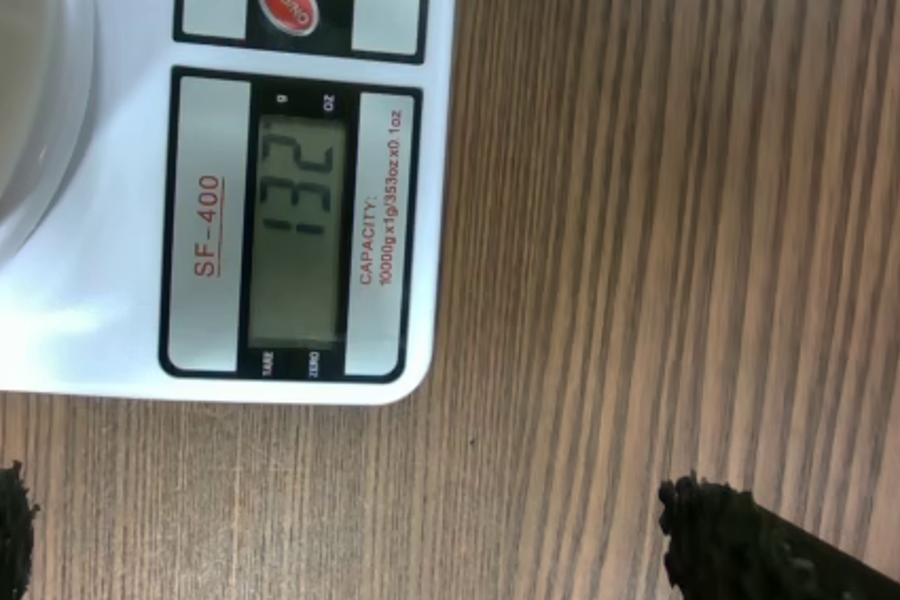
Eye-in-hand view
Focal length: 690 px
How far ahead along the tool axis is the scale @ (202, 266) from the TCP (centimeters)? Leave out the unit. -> 6.6
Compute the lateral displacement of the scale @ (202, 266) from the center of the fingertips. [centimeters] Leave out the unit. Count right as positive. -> -3.6
